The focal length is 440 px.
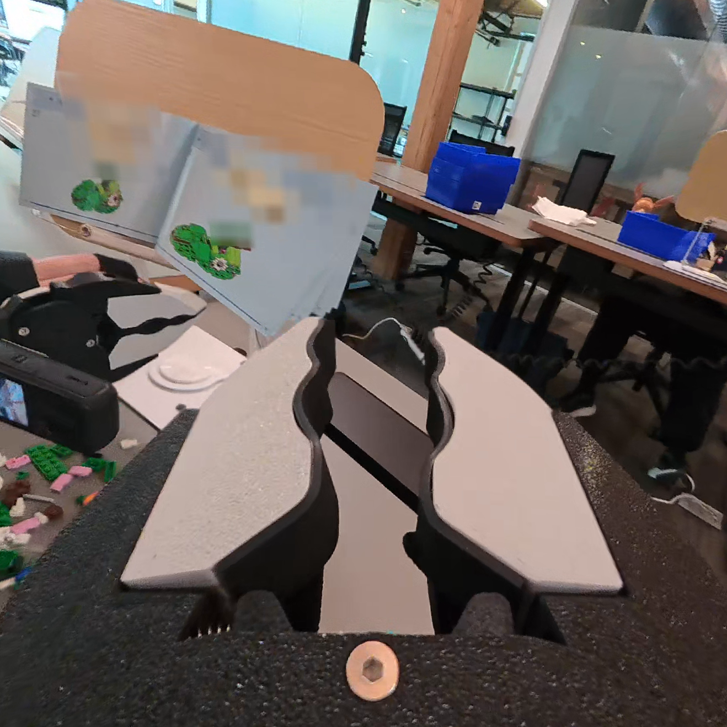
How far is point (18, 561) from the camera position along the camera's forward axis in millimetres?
335

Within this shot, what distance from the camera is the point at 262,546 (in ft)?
0.219

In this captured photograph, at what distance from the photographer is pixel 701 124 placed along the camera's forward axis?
2.843 m

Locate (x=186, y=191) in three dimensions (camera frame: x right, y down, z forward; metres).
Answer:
(-0.166, -0.162, 0.425)

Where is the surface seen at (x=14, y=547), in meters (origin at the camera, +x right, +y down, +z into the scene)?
(-0.265, 0.140, 0.348)

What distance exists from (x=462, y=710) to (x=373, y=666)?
1.1 centimetres

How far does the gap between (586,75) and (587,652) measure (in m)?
4.124

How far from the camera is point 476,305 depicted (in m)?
3.095

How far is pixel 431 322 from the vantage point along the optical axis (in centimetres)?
266.1

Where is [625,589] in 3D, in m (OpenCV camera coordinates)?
(0.036, 0.031, 0.060)

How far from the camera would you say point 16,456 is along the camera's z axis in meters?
0.419

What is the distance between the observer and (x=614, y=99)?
3118mm

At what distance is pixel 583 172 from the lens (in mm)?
2241

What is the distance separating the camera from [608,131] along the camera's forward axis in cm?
318.9

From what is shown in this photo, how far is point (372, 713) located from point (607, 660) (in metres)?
0.029

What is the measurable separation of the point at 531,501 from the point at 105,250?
0.816 meters
